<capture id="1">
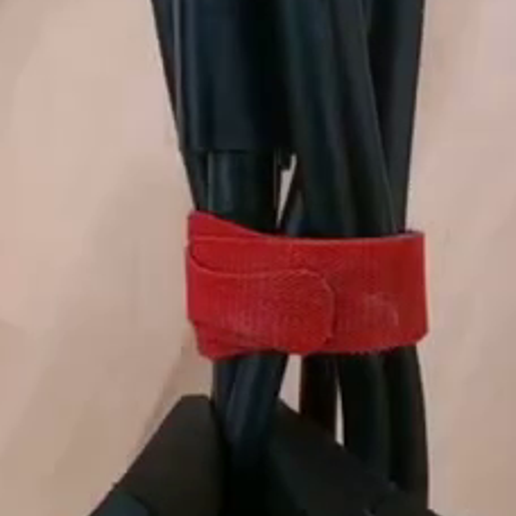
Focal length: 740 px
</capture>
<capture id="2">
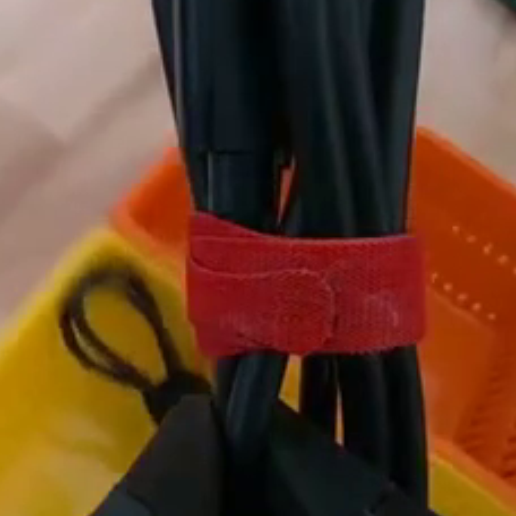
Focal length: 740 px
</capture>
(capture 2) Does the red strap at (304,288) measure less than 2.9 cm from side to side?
Yes
